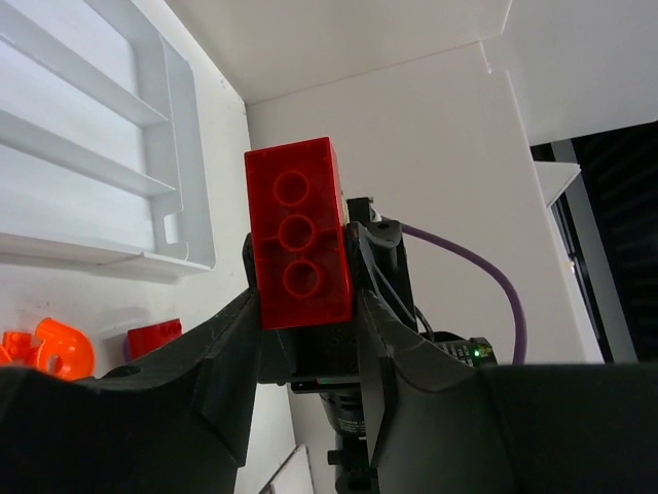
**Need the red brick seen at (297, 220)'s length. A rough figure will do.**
6 cm.

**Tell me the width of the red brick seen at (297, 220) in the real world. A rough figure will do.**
3 cm.

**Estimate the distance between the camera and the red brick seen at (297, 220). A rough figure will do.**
14 cm.

